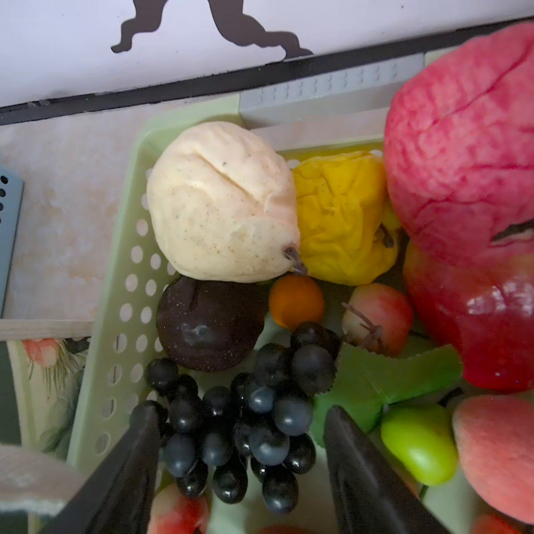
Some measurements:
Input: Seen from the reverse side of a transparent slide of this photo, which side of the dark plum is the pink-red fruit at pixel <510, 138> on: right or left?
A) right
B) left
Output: B
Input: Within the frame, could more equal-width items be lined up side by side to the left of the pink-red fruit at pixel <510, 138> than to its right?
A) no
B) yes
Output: B
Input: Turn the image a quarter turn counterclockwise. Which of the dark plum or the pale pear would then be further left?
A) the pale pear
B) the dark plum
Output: A
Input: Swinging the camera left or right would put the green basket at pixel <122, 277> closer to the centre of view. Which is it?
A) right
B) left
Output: B
